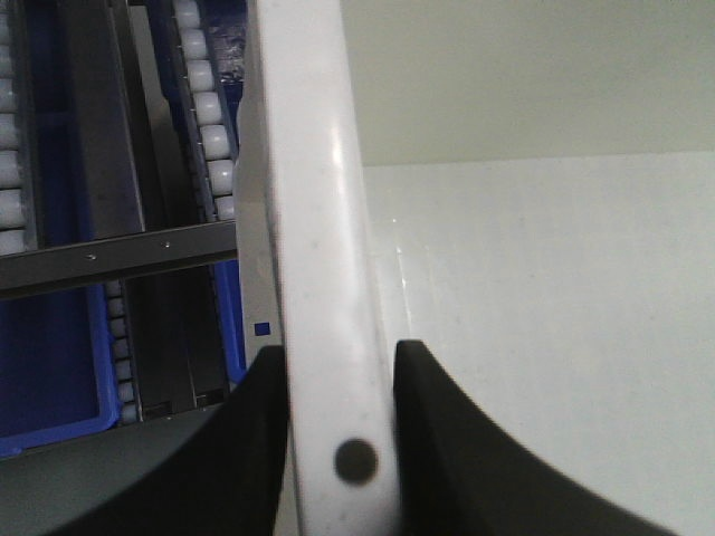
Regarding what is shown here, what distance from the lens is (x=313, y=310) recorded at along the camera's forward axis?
3.68 inches

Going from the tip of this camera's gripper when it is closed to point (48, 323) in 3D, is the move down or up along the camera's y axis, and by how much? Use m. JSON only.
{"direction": "down", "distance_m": 0.090}

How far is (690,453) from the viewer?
12.81 inches

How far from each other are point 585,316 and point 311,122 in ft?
0.969

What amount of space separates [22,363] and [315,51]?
0.923 metres

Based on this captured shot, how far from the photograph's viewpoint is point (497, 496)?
2.60 inches

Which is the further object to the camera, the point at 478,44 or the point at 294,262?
the point at 478,44

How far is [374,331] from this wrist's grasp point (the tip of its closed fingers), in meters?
0.032

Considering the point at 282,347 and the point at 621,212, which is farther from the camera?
the point at 621,212

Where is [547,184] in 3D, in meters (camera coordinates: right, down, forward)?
(0.129, -0.038, 0.351)

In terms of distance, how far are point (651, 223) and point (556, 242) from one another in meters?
0.067

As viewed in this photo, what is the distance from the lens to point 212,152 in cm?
51.0

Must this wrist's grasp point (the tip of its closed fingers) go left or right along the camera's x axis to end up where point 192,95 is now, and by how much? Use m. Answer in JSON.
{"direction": "left", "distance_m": 0.141}

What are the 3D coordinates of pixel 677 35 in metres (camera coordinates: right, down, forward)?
(0.154, -0.097, 0.256)

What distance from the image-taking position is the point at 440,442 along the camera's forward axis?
80 millimetres

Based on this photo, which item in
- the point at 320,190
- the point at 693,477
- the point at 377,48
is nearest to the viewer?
the point at 320,190

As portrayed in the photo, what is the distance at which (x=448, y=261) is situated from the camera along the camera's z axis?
1.073 feet

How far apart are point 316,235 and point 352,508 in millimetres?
44

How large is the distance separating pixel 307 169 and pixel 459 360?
0.243 metres

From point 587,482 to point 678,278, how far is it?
0.478ft

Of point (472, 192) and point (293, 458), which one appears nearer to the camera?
point (293, 458)

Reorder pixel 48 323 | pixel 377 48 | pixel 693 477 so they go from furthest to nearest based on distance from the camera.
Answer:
1. pixel 48 323
2. pixel 693 477
3. pixel 377 48

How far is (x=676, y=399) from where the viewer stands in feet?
1.110

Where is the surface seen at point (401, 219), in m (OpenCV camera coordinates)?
(0.034, -0.015, 0.330)

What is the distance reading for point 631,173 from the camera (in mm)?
365

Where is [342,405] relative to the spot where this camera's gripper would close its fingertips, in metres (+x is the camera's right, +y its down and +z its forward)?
(-0.001, -0.004, -0.032)

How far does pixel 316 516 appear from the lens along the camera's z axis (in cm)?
8.1
